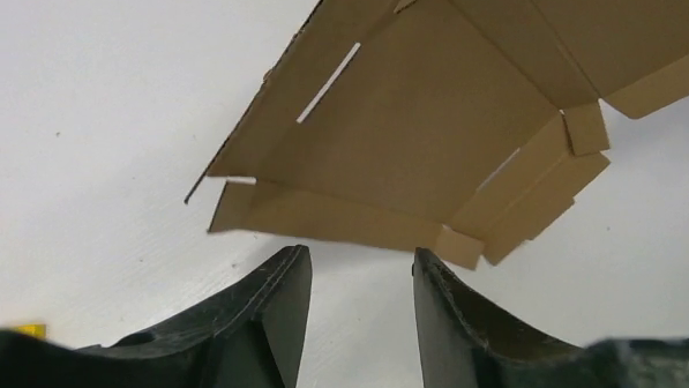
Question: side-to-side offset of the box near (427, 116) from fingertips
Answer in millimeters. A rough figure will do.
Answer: right 36

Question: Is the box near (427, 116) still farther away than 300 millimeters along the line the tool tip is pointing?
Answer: No

